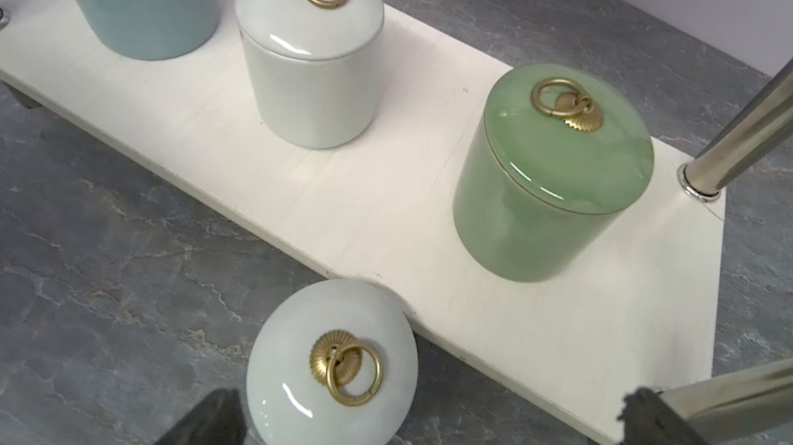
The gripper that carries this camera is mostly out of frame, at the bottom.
What's the planar correction from the current tool axis to the olive green tea canister located at (561, 159) (centimeters)? No need to be exact. -> That's 6 cm right and 1 cm up.
Give the sideways, vertical and forward/back distances from the fingertips to the white glossy ceramic canister located at (306, 6). Report lengths in centimeters. No need to be exact. -> Estimate: 6 cm left, 6 cm up and 16 cm forward.
I want to know how far the white tea canister located at (333, 365) is from the camera. Report lengths in centimeters. No need to be exact. -> Its depth is about 18 cm.
what's the side-to-side gap from the fingers to the white tea canister located at (333, 365)
Report lengths in centimeters. No need to be exact. -> Maybe 4 cm left.
